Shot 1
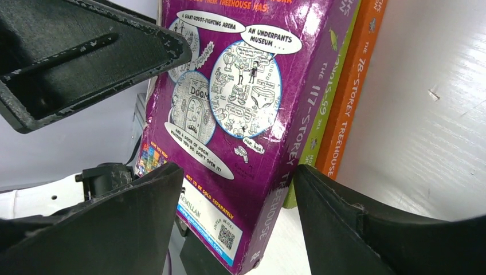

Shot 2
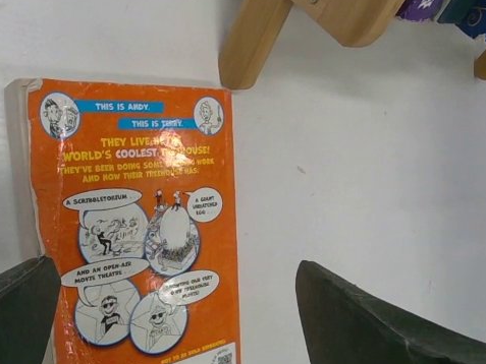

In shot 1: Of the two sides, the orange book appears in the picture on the right.
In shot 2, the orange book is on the left.
